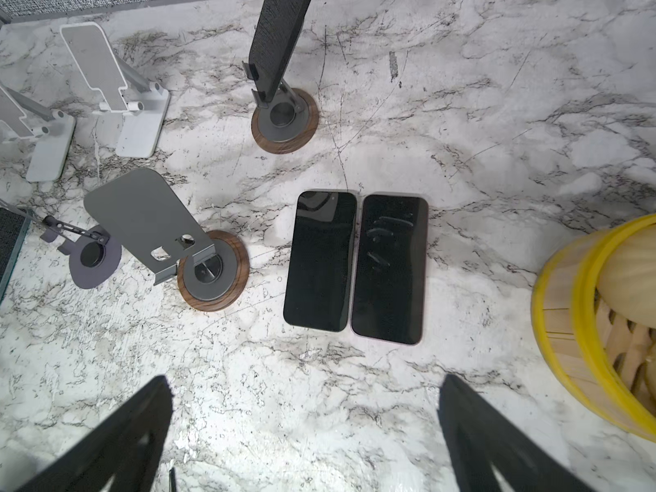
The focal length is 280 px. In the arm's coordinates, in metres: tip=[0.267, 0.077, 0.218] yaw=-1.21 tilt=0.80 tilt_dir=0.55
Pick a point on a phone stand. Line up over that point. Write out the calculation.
Phone stand: at (105, 70)
Going straight down, the gripper lands at: (342, 357)
Gap right in the picture ≈ -0.288 m
Gap up in the picture ≈ 0.320 m
Picture right, in the arm's axes = (cos(yaw), sin(yaw)) = (cos(-1.21), sin(-1.21)) = (0.353, -0.936)
Picture up, in the arm's axes = (-sin(yaw), cos(yaw)) = (0.936, 0.353)
Move = gap right × picture right + gap up × picture up = -0.288 × (0.353, -0.936) + 0.320 × (0.936, 0.353) = (0.198, 0.383) m
New position = tip + move = (0.267, 0.077) + (0.198, 0.383) = (0.465, 0.460) m
Distance to move = √(0.198² + 0.383²) = 0.431 m
Lined up before moving (within 0.02 m)? 0.431 ≥ 0.02, so no
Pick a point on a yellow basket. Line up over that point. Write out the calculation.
Yellow basket: at (567, 306)
Going straight down, the gripper lands at: (342, 357)
Gap right in the picture ≈ 0.184 m
Gap up in the picture ≈ 0.043 m
Picture right, in the arm's axes = (cos(yaw), sin(yaw)) = (cos(-1.21), sin(-1.21)) = (0.353, -0.936)
Picture up, in the arm's axes = (-sin(yaw), cos(yaw)) = (0.936, 0.353)
Move = gap right × picture right + gap up × picture up = 0.184 × (0.353, -0.936) + 0.043 × (0.936, 0.353) = (0.105, -0.157) m
New position = tip + move = (0.267, 0.077) + (0.105, -0.157) = (0.372, -0.080) m
Distance to move = √(0.105² + (-0.157)²) = 0.189 m
Lined up before moving (within 0.02 m)? 0.189 ≥ 0.02, so no
